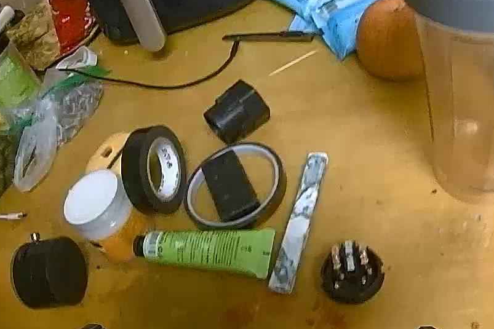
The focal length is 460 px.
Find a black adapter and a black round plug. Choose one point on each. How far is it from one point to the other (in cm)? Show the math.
Black adapter: pixel (236, 112), depth ≈ 38.1 cm
Black round plug: pixel (353, 272), depth ≈ 29.1 cm
Difference in the image plane ≈ 15.3 cm
Depth difference = 38.1 - 29.1 = 9.0 cm
Straight-line distance = √(difference in the image plane² + depth difference²) = √(15.3² + 9.0²) = 17.8 cm
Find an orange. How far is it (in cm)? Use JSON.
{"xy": [389, 40], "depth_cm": 36.5}
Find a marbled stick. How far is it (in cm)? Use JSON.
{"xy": [298, 224], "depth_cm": 33.1}
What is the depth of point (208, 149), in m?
0.41
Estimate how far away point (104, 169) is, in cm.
34.9
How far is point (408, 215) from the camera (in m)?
0.32
